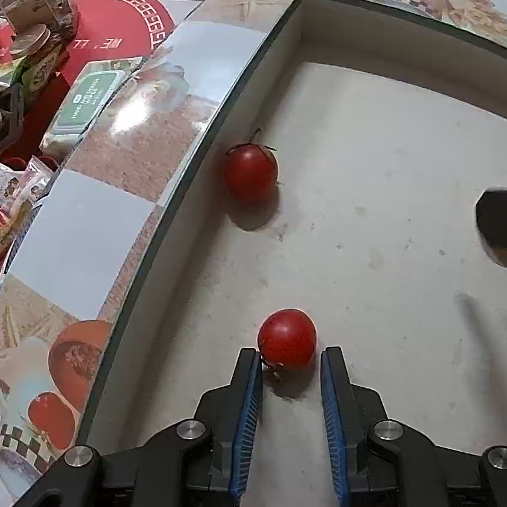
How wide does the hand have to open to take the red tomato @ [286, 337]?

approximately 0.019 m

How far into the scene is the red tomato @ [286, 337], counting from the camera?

approximately 0.117 m

